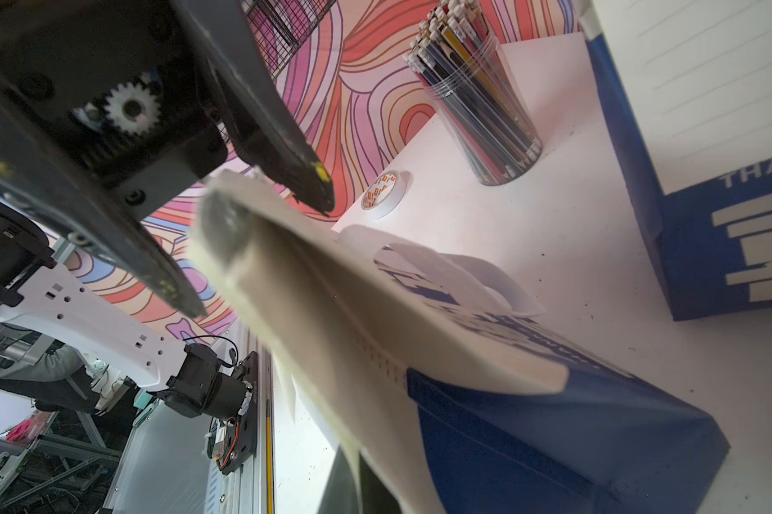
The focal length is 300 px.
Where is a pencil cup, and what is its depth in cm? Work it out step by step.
Pixel: (483, 115)
Edges: (458, 60), (524, 172)
Size in pixels = √((524 − 458)² + (172 − 60)²) = 130 px
Actual size ≈ 15.1 cm
Depth = focal length × actual size / size in pixels = 300 × 15.1 / 130 = 34.8 cm
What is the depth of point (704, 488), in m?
0.156
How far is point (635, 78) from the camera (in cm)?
12.4
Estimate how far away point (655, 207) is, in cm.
15.3
